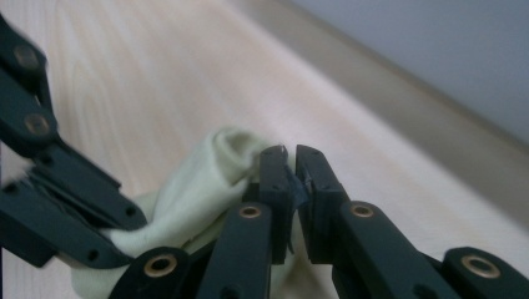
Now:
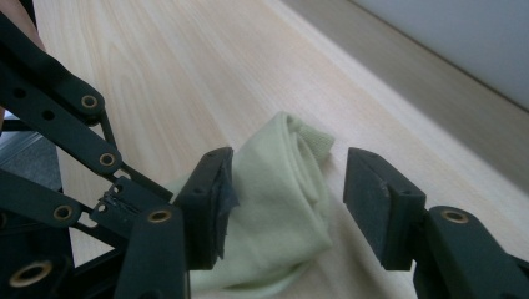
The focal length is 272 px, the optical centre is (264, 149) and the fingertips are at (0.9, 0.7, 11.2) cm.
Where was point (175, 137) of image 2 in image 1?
[137, 159]
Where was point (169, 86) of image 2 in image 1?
[135, 105]
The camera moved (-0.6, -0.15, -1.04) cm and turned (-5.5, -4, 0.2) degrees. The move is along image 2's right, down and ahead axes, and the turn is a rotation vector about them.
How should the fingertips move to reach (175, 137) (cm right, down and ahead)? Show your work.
In image 1: (137, 159)
Lens distortion: small
With the camera's turn undone = (137, 159) rotated by (5.5, 4, -0.2) degrees = (159, 133)
Parallax in x = 159 - 175 = -16 px
Pixels from centre = 159 - 264 = -105 px
Depth = (focal length * move right - pixels from centre * move ahead) / parallax = (272 * (-0.6) - (-105) * (-1.04)) / (-16) = (-163.2 - 109.2) / (-16) = -272.4 / (-16) = 17.0 cm
Right of the camera = (x - centre x) * depth / focal length = (175 - 264) * 17.0 / 272 = -5.6 cm
Down from the camera = (y - centre y) * depth / focal length = (137 - 149) * 17.0 / 272 = -0.8 cm
Offset = (right, down, depth) - fingertips = (-5.6, -0.8, 17.0) - (0.9, 0.7, 11.2) = (-6.5, -1.5, 5.8) cm
Is that point where the fingertips would close? no
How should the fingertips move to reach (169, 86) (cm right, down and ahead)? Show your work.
In image 1: (135, 105)
Lens distortion: small
With the camera's turn undone = (135, 105) rotated by (5.5, 4, -0.2) degrees = (155, 80)
Parallax in x = 155 - 169 = -14 px
Pixels from centre = 155 - 264 = -109 px
Depth = (focal length * move right - pixels from centre * move ahead) / parallax = (272 * (-0.6) - (-109) * (-1.04)) / (-14) = (-163.2 - 113.36) / (-14) = -276.56 / (-14) = 19.8 cm
Right of the camera = (x - centre x) * depth / focal length = (169 - 264) * 19.8 / 272 = -6.9 cm
Down from the camera = (y - centre y) * depth / focal length = (86 - 149) * 19.8 / 272 = -4.6 cm
Offset = (right, down, depth) - fingertips = (-6.9, -4.6, 19.8) - (0.9, 0.7, 11.2) = (-7.8, -5.3, 8.6) cm
Is that point where the fingertips would close? no
